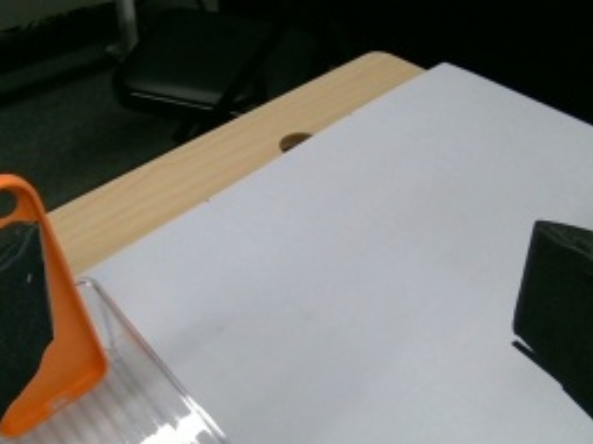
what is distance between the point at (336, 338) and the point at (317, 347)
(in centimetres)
1.6 centimetres
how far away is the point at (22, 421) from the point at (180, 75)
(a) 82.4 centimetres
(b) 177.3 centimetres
(a) 82.4 centimetres
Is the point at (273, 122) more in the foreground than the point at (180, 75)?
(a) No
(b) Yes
(b) Yes
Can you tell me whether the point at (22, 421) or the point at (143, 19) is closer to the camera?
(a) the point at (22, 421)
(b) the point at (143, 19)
(a) the point at (22, 421)
